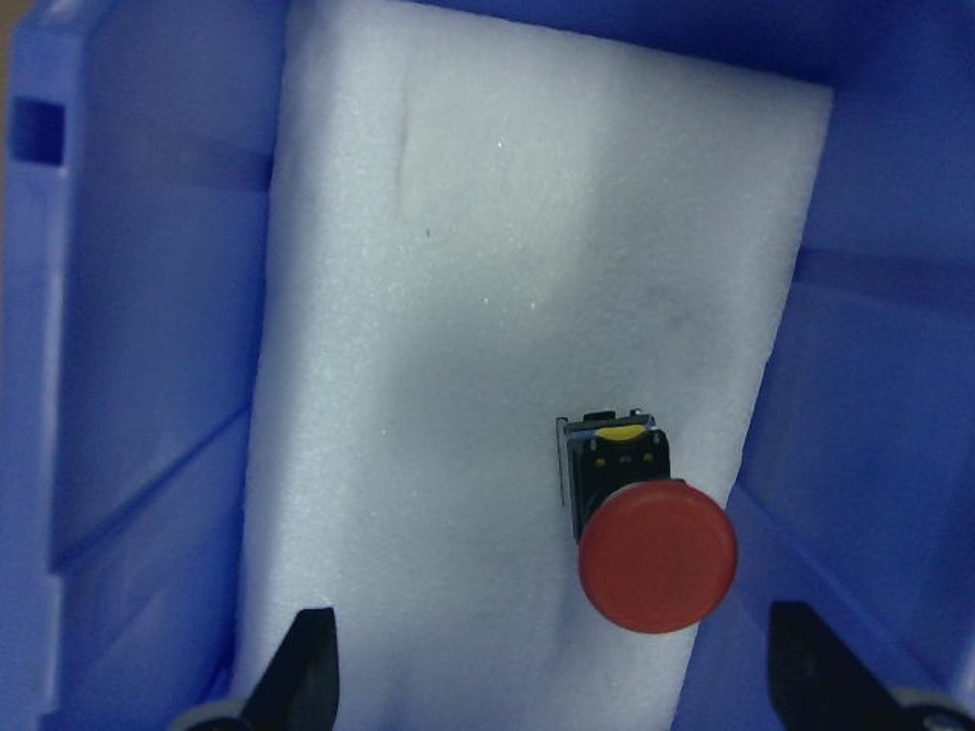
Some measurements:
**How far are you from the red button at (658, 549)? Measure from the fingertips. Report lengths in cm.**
roughly 3.1 centimeters

